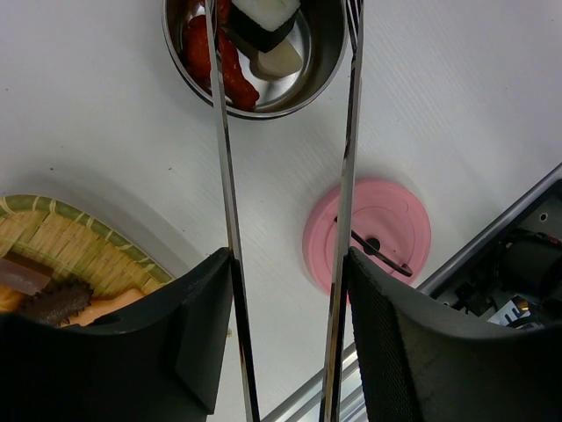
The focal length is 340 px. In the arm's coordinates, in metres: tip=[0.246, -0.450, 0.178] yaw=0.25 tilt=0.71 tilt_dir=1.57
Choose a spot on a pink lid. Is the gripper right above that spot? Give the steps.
Pink lid: at (385, 220)
Where the gripper would land: (250, 200)
Offset right in the image ≈ 0.124 m
Offset up in the image ≈ -0.020 m
Image right, in the arm's axes = (cos(yaw), sin(yaw)) = (cos(0.25), sin(0.25)) = (0.969, 0.247)
Image up, in the arm's axes = (-sin(yaw), cos(yaw)) = (-0.247, 0.969)
Move = offset right × image right + offset up × image up = 0.124 × (0.969, 0.247) + (-0.020) × (-0.247, 0.969) = (0.125, 0.011) m
Goal = tip + move = (0.246, -0.450) + (0.125, 0.011) = (0.371, -0.439) m
Distance to move = √(0.125² + 0.011²) = 0.125 m
Lined up (within 0.02 m)? 0.125 ≥ 0.02, so no
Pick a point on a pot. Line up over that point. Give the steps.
Pot: at (324, 61)
Where the gripper would land: (250, 200)
Offset right in the image ≈ 0.052 m
Offset up in the image ≈ 0.108 m
Image right, in the arm's axes = (cos(yaw), sin(yaw)) = (cos(0.25), sin(0.25)) = (0.969, 0.247)
Image up, in the arm's axes = (-sin(yaw), cos(yaw)) = (-0.247, 0.969)
Move = offset right × image right + offset up × image up = 0.052 × (0.969, 0.247) + 0.108 × (-0.247, 0.969) = (0.024, 0.117) m
Goal = tip + move = (0.246, -0.450) + (0.024, 0.117) = (0.270, -0.333) m
Distance to move = √(0.024² + 0.117²) = 0.119 m
Lined up already (within 0.02 m)? 0.119 ≥ 0.02, so no
